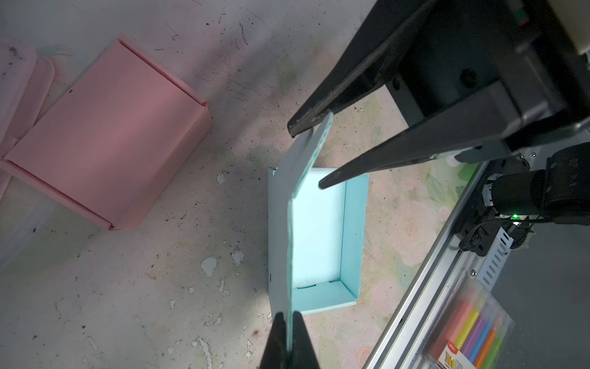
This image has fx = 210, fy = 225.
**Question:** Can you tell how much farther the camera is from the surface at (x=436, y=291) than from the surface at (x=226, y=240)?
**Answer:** It's 69 mm deeper.

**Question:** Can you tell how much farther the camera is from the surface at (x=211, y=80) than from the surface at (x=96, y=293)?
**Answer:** It's 44 mm deeper.

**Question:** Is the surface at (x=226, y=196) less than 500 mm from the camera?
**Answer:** Yes

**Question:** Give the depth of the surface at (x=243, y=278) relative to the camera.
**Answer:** 261 mm from the camera.

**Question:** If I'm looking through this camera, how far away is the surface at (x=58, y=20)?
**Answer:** Somewhere near 234 mm.

